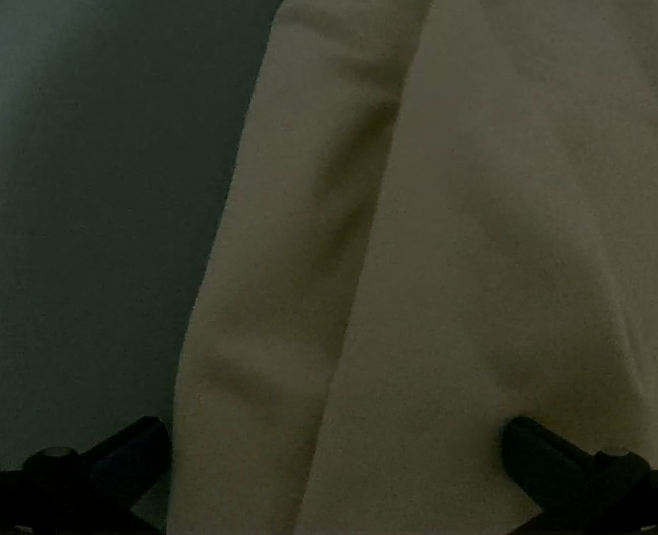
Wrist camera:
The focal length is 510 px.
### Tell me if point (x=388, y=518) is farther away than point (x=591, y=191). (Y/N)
N

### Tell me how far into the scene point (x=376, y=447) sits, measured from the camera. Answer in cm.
12.1 centimetres

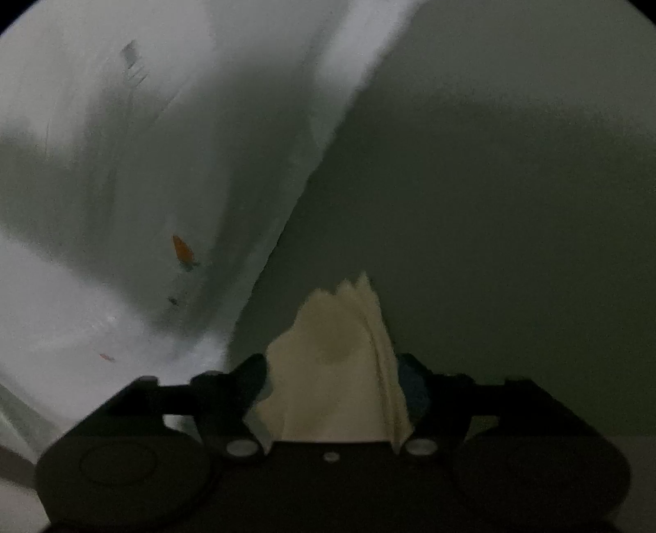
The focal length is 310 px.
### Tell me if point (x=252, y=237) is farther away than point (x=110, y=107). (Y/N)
Y

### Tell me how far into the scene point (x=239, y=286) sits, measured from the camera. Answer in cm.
54.1 centimetres

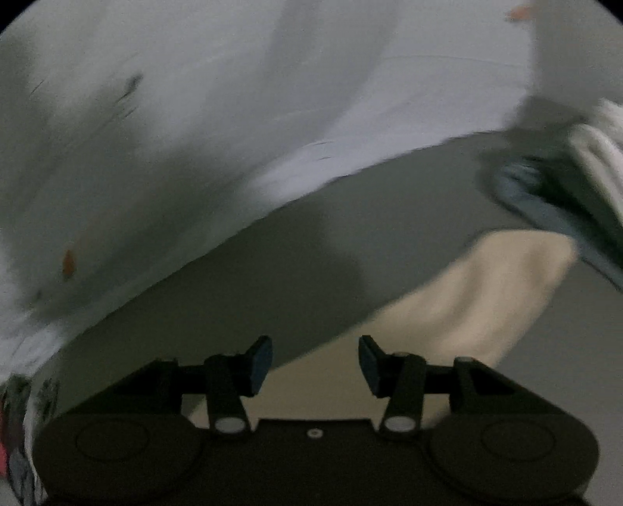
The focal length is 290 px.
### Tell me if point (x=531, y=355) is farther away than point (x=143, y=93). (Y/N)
N

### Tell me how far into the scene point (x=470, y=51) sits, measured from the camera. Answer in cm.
32.0 centimetres

